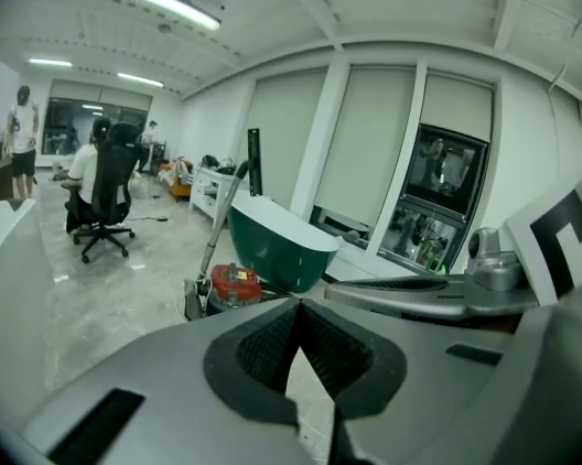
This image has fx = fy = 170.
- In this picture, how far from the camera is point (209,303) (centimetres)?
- around 78 centimetres
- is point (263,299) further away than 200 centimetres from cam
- nope
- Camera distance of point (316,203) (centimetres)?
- around 196 centimetres
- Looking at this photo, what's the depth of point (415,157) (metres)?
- around 1.30 metres
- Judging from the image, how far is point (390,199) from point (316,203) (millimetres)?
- around 861 millimetres
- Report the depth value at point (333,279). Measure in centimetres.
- around 174 centimetres
